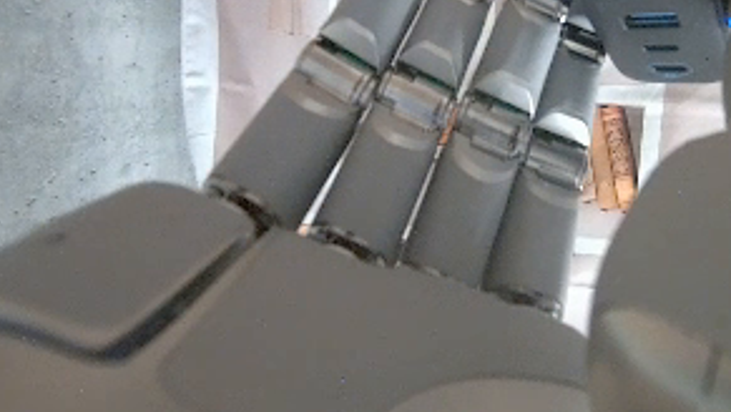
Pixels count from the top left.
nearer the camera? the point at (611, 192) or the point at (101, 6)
The point at (611, 192)
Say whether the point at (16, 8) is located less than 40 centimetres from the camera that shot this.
No
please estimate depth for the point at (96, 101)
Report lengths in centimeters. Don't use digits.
Seventy-three centimetres
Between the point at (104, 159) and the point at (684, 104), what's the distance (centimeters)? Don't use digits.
Sixty-eight centimetres
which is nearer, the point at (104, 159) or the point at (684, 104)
The point at (684, 104)
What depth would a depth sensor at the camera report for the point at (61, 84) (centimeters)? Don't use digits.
Sixty-nine centimetres
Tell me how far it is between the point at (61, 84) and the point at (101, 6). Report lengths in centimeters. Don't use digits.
Ten centimetres
